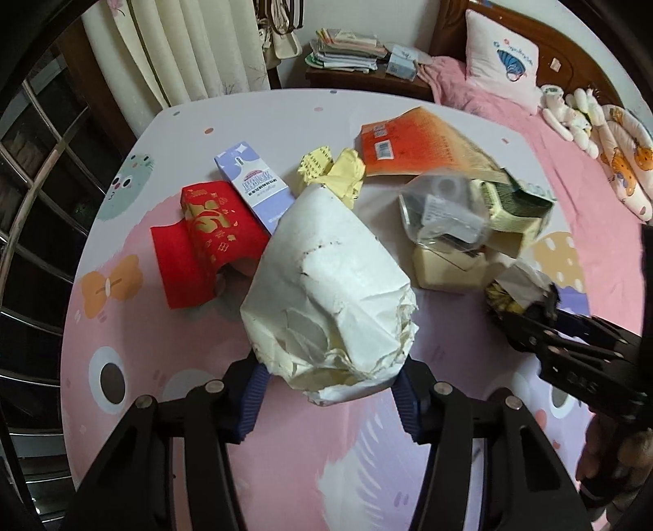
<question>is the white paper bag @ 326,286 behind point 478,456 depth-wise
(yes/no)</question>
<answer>No</answer>
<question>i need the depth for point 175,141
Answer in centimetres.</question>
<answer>26.7 cm</answer>
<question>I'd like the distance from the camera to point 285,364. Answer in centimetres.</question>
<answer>8.7 cm</answer>
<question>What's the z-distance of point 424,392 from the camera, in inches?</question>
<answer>2.9 in</answer>
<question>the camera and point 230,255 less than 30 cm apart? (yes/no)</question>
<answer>Yes</answer>
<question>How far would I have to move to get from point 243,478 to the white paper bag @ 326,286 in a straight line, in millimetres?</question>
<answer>177 mm</answer>
